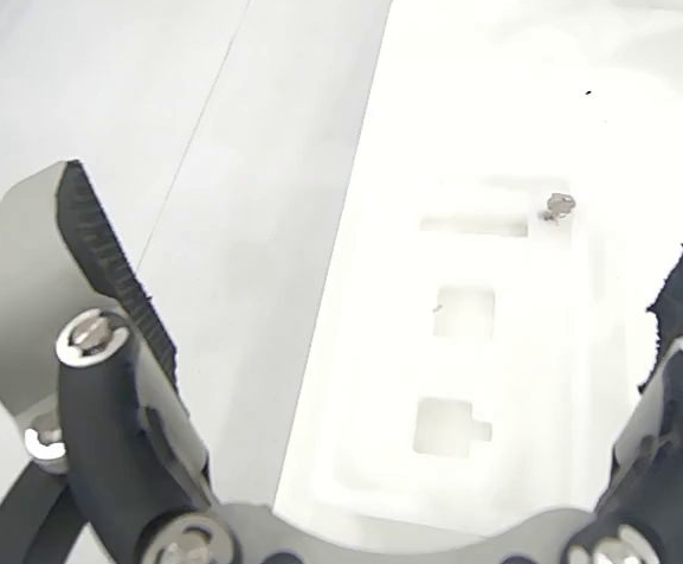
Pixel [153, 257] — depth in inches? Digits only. 53.9
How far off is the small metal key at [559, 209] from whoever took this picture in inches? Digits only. 18.6
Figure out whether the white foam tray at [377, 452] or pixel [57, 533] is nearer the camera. pixel [57, 533]
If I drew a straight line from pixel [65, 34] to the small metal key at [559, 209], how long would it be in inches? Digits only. 74.2
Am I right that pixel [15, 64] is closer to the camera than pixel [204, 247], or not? No.
